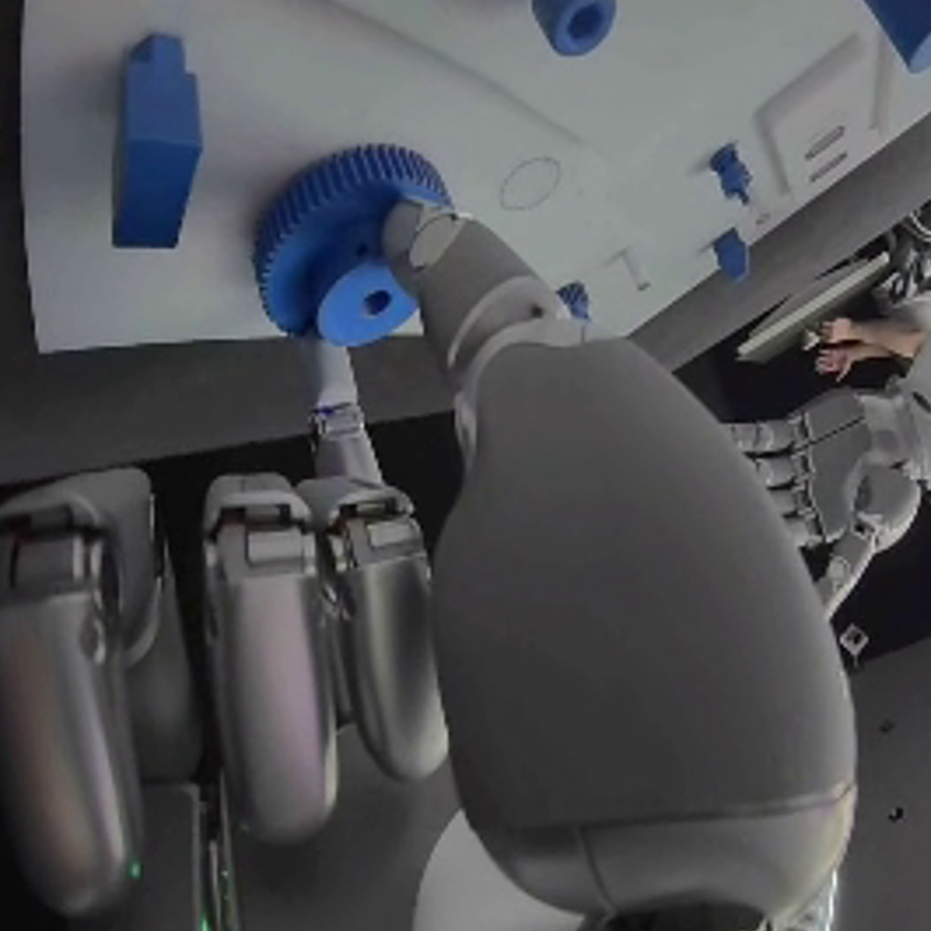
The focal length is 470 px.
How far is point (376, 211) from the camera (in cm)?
11.9
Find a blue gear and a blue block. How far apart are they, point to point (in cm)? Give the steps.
Blue gear: at (316, 257), depth ≈ 12.1 cm
Blue block: at (159, 134), depth ≈ 5.8 cm
Difference in the image plane ≈ 0.7 cm
Depth difference = 12.1 - 5.8 = 6.3 cm
Straight-line distance = √(difference in the image plane² + depth difference²) = √(0.7² + 6.3²) = 6.3 cm
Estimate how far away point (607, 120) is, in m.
0.117
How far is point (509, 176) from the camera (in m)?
0.140
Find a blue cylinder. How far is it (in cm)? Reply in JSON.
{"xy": [575, 8], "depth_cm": 6.3}
